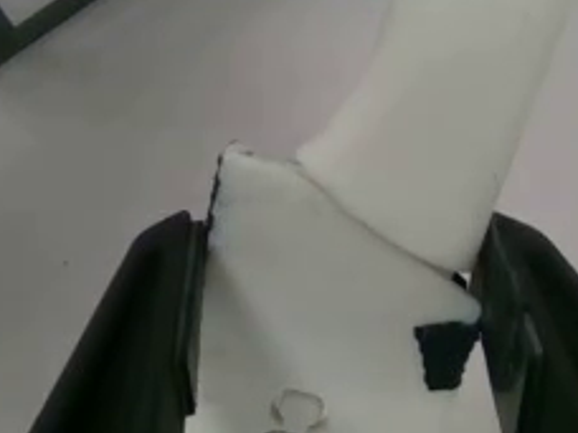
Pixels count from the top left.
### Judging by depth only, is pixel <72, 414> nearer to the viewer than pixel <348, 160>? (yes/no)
Yes

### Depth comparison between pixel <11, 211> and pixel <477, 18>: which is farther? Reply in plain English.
Farther: pixel <11, 211>

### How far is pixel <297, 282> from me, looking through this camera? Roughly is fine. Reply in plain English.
Its depth is about 4in.

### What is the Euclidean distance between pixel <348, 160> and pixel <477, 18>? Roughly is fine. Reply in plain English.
roughly 1in

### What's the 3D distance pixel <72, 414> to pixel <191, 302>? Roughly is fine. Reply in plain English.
I'd say 1in.

